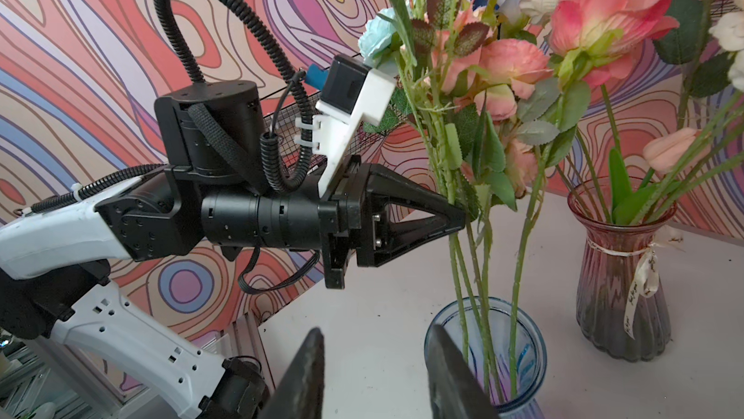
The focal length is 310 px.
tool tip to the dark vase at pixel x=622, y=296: 418 mm
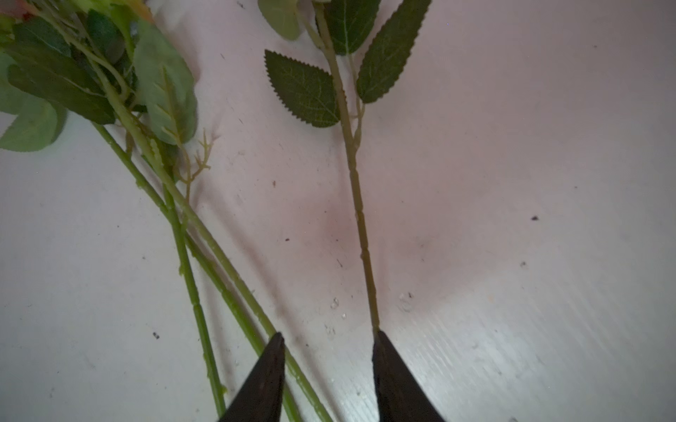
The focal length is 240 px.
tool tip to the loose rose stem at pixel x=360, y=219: 63 mm
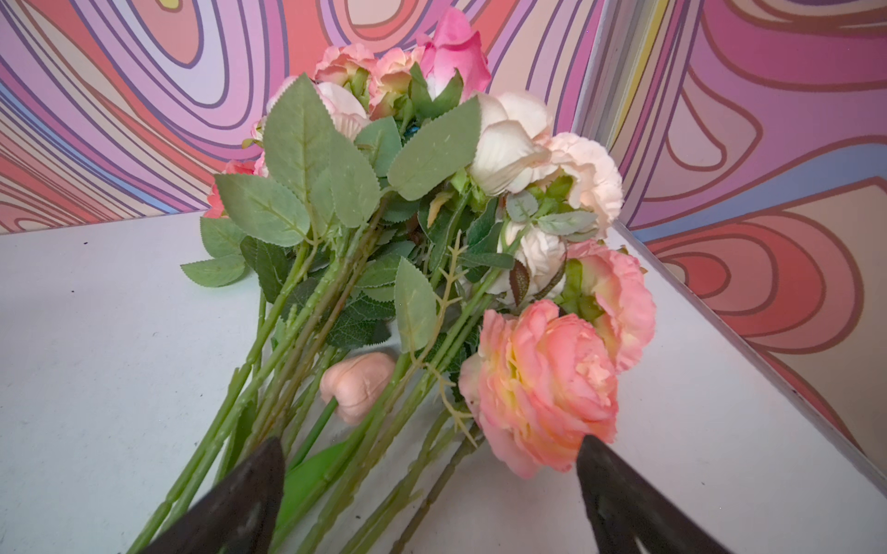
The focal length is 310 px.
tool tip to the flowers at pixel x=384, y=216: 124 mm
